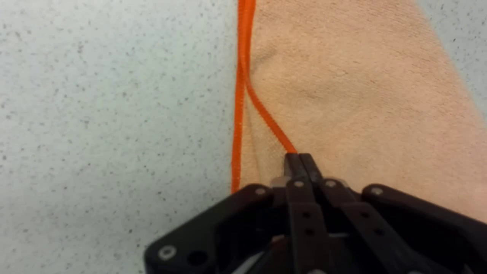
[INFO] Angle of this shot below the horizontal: 79 deg
